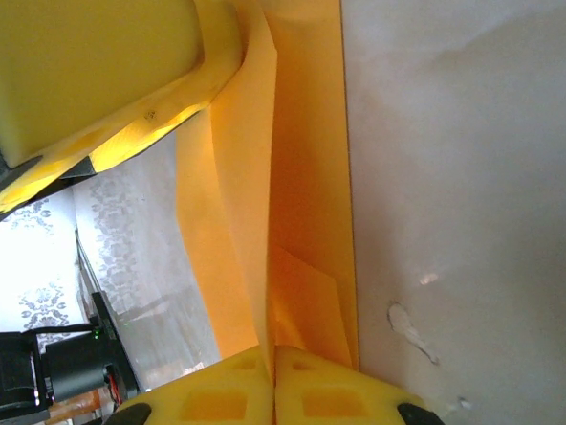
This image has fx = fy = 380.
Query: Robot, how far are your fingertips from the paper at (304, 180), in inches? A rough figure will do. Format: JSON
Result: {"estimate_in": 2}
